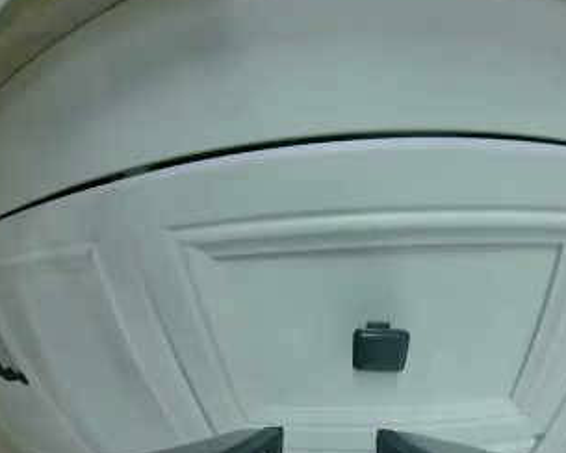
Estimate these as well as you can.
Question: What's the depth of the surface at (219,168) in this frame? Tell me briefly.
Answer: Roughly 169 mm from the viewpoint.

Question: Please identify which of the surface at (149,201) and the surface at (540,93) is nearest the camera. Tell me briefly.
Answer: Pretty sure it's the surface at (540,93).

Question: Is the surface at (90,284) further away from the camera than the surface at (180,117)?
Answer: Yes.

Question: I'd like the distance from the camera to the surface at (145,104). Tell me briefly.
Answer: Looks like 152 mm.

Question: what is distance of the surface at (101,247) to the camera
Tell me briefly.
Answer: Estimated at 201 mm.

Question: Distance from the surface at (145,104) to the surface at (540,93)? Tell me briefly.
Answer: ~201 mm

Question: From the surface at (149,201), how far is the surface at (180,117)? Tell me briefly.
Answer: 62 mm

